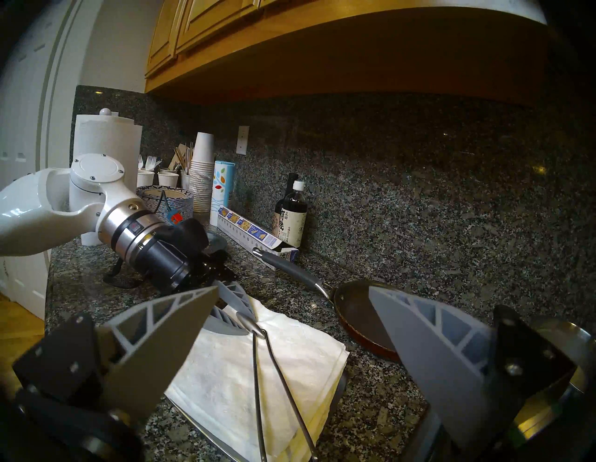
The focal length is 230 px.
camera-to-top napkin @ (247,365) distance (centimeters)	22.7
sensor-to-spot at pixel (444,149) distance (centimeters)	42.6
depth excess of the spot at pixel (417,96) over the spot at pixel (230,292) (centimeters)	13.9
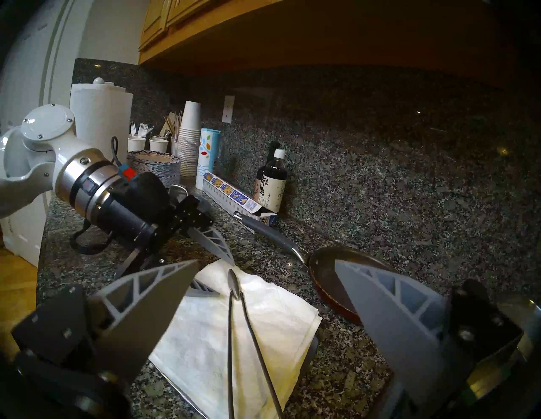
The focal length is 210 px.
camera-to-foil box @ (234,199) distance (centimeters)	55.3
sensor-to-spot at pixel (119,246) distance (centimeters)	36.1
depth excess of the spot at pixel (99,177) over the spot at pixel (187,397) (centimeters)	4.4
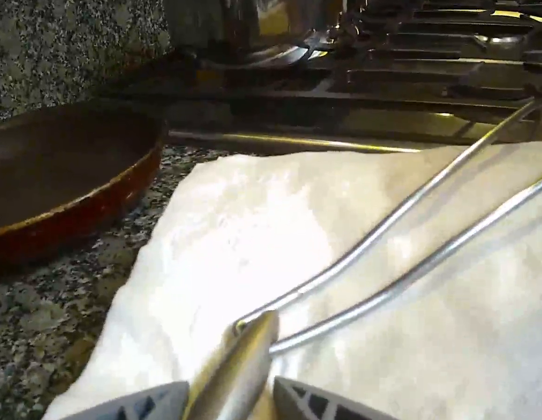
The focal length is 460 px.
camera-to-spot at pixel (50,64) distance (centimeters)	46.8
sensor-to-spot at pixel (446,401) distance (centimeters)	9.9
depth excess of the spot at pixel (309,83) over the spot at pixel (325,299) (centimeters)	24.3
